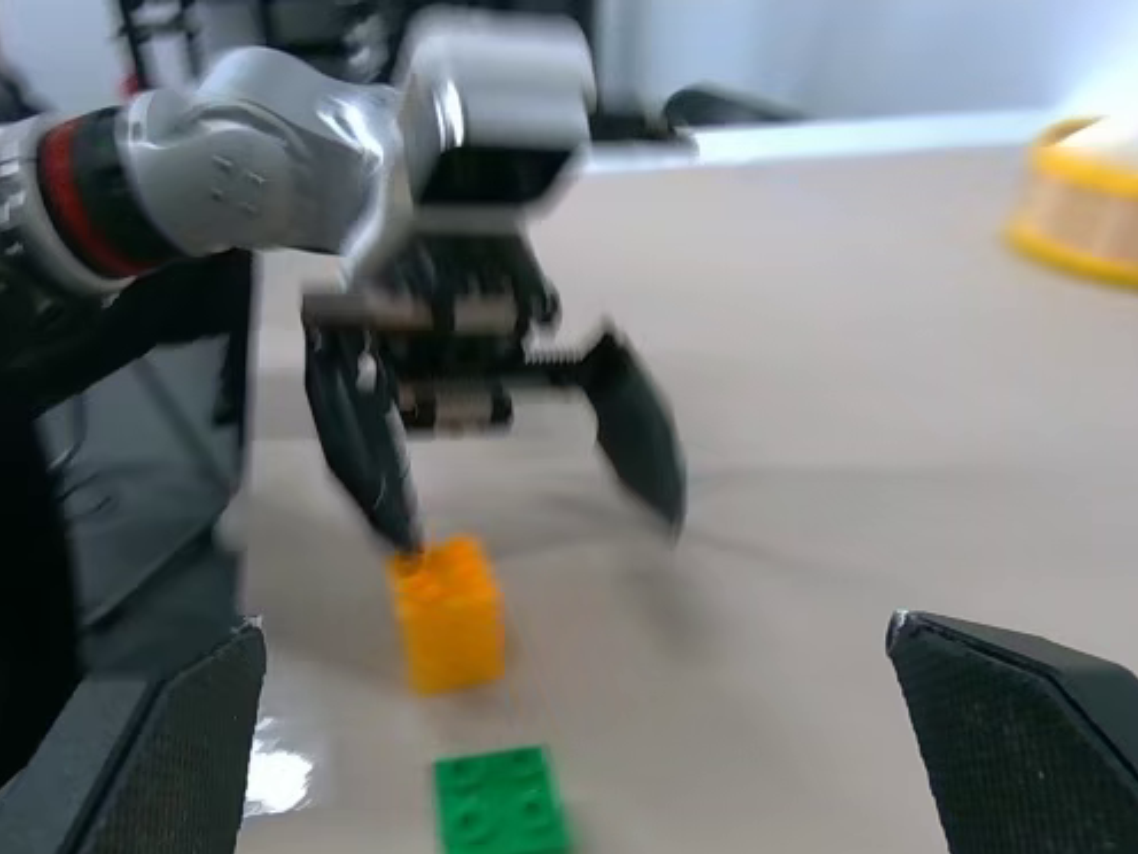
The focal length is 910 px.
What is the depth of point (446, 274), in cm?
27.2
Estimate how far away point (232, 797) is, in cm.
8.9
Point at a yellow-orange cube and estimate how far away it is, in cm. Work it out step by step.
Location: (448, 614)
Edges: (435, 542), (464, 690)
Span in the image = sqrt((464 - 435)**2 + (690 - 542)**2) = 151 px
Physical span ~ 4.9 cm
Depth = focal length * physical span / span in the image = 910 * 4.9 / 151 = 29.5 cm
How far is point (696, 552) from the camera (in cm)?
34.1
